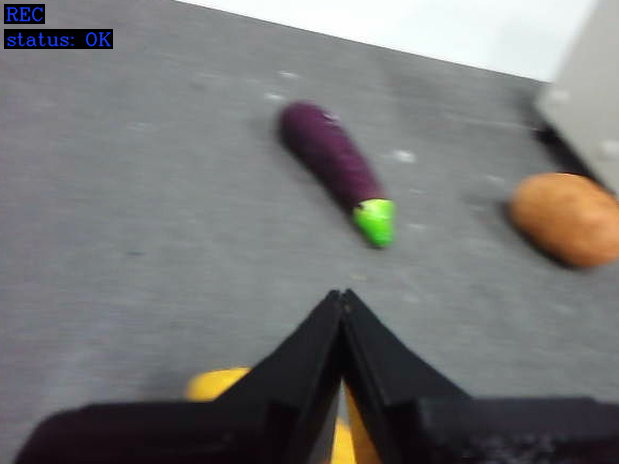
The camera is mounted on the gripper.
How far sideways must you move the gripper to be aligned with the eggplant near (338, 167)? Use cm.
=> 0.3 cm to the left
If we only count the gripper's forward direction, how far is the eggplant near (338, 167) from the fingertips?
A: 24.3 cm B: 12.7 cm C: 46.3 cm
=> A: 24.3 cm
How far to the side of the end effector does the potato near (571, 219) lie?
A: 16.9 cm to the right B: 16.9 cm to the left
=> A: 16.9 cm to the right
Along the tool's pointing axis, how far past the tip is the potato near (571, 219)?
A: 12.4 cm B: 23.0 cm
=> B: 23.0 cm
